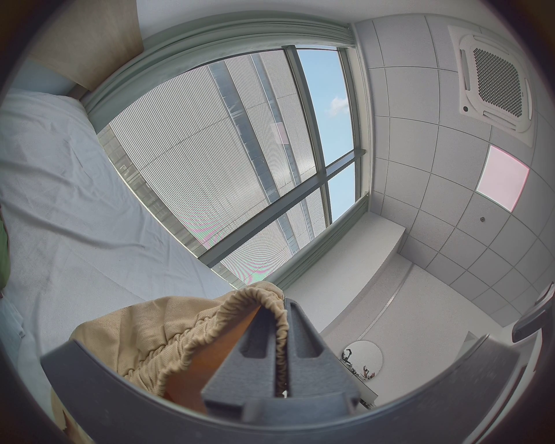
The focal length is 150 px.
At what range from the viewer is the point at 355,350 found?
67.03 inches

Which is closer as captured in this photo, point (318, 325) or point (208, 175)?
point (208, 175)

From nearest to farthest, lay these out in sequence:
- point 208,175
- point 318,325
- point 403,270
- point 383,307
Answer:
point 208,175 → point 318,325 → point 383,307 → point 403,270

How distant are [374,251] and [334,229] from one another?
0.76m

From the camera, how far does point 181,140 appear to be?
862mm

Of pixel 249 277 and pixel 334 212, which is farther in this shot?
pixel 334 212

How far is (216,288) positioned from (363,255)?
6.878 feet

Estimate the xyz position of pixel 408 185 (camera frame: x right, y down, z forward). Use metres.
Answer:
(1.892, -0.542, 1.709)

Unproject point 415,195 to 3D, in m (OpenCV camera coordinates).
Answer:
(2.007, -0.389, 1.690)

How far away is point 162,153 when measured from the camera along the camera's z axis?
0.81m

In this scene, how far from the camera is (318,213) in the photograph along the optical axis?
2058mm

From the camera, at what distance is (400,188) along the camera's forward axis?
1.86 m

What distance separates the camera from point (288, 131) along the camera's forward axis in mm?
1333

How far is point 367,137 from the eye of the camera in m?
1.85

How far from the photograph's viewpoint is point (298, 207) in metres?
1.75

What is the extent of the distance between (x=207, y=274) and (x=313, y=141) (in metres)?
1.69

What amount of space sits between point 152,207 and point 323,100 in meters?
2.00

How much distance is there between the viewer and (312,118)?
1340mm

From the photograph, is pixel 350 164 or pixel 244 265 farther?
pixel 350 164

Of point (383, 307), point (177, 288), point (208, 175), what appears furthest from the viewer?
point (383, 307)

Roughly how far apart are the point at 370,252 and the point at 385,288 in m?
0.93

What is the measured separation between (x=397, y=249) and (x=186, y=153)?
3676 millimetres

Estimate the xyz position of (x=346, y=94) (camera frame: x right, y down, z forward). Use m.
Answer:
(0.915, -1.714, 1.511)
